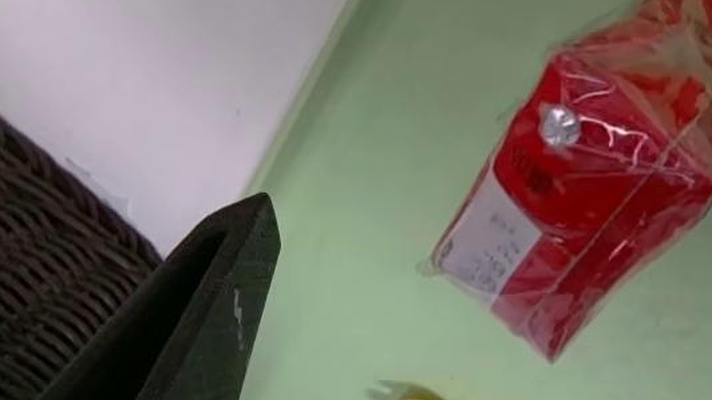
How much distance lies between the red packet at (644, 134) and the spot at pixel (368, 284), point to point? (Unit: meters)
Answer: The distance is about 0.195 m.
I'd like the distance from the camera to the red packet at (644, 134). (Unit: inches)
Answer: 4.3 in or so.
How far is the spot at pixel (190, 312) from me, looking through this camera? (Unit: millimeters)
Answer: 99 mm from the camera.
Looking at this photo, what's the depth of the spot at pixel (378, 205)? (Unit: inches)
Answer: That's 10.9 in.
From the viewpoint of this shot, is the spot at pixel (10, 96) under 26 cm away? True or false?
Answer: false
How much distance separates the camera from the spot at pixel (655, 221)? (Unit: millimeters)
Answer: It's 113 mm away.
